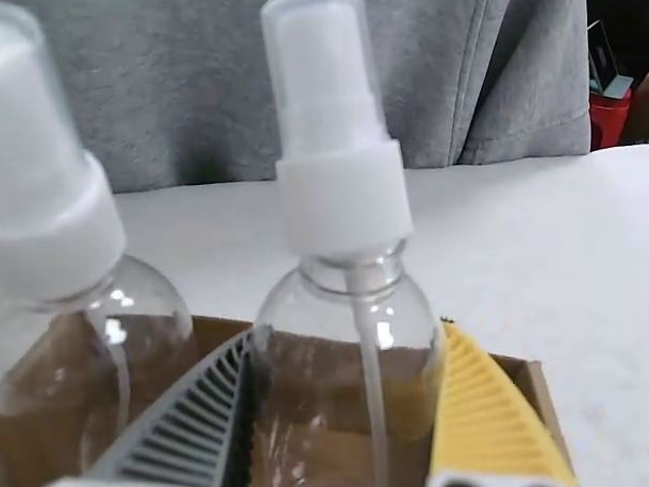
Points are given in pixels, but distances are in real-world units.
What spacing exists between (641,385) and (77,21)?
1.097 ft

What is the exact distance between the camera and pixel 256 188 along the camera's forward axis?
345 mm

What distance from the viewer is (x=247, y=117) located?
1.051ft

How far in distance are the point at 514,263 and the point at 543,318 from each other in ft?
0.148

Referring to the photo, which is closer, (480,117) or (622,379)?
(622,379)

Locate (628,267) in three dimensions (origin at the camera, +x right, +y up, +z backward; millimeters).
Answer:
(175, -14, -277)

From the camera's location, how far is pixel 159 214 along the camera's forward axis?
0.317 meters

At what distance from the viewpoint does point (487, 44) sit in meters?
0.304

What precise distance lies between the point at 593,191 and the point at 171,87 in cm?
29.7

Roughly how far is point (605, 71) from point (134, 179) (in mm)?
1300

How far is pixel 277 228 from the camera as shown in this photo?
0.311 metres

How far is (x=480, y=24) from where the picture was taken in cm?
29.5

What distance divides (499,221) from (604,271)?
0.067m

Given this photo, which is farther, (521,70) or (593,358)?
(521,70)

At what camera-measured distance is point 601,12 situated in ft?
4.753

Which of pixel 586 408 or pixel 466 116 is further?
pixel 466 116

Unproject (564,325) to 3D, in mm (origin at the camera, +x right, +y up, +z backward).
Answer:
(118, -41, -237)

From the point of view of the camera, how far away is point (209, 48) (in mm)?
286

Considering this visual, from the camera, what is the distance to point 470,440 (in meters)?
0.085

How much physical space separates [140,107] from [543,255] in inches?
10.34

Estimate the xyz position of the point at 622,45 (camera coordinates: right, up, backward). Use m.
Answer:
(0.931, 0.619, -1.503)
